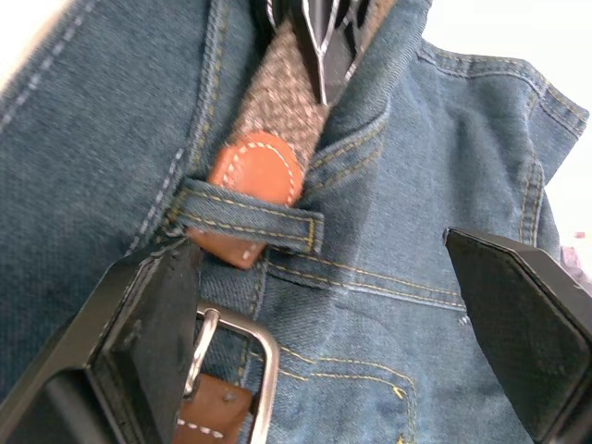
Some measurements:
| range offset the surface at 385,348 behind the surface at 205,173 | 0.039 m |
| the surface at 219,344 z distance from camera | 0.103 m |
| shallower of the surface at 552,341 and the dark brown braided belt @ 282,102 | The surface at 552,341 |
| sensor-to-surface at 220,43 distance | 0.108 m |
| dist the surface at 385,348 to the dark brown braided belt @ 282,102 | 0.101 m |
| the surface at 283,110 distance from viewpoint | 0.109 m |
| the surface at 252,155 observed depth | 0.102 m |
